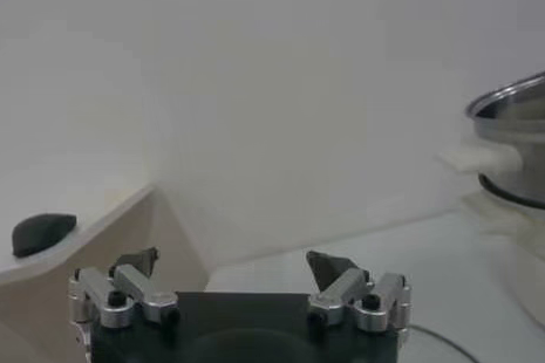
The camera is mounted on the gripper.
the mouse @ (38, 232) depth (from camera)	0.49m
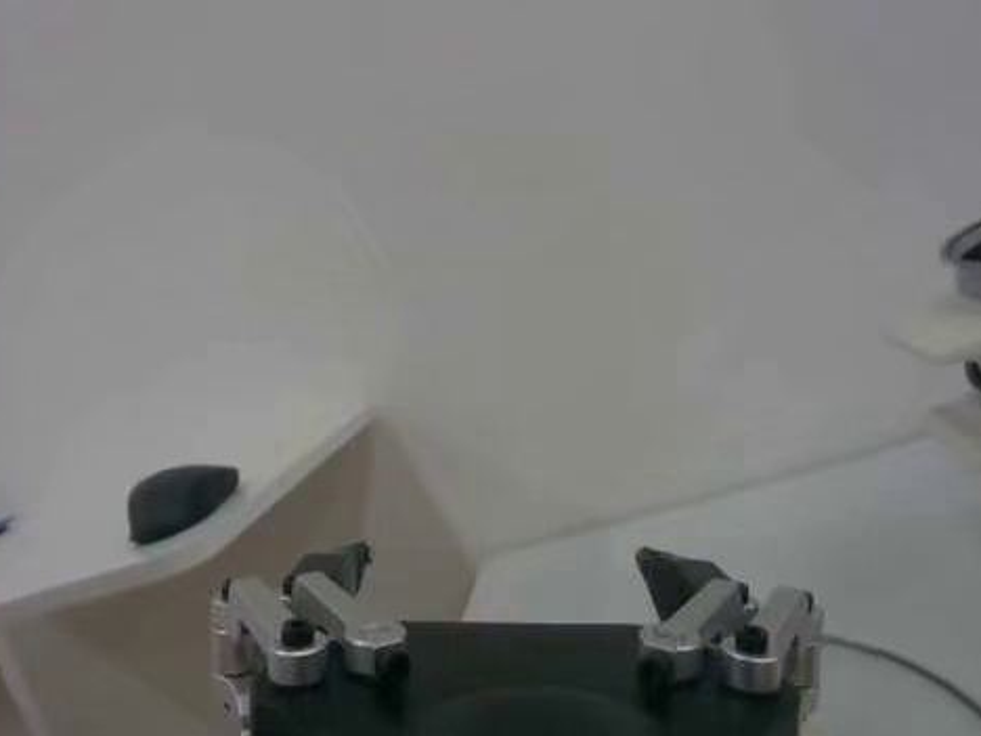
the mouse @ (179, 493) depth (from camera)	0.49m
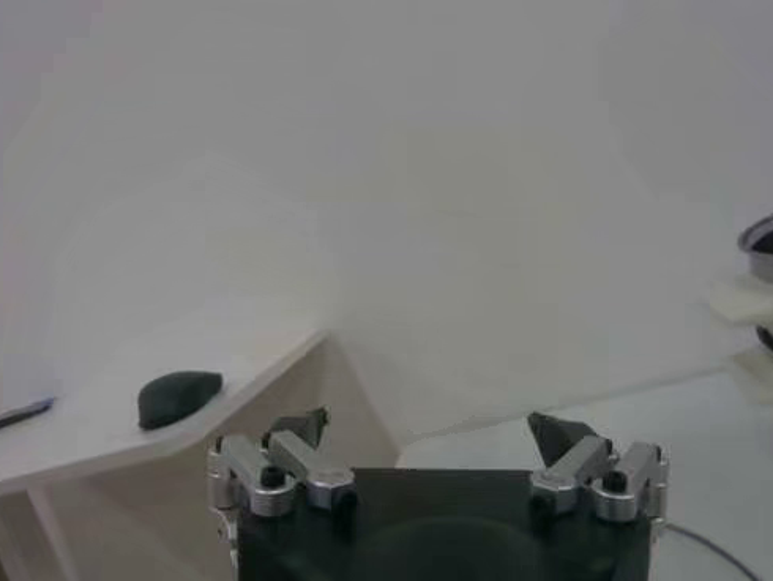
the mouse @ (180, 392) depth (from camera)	0.50m
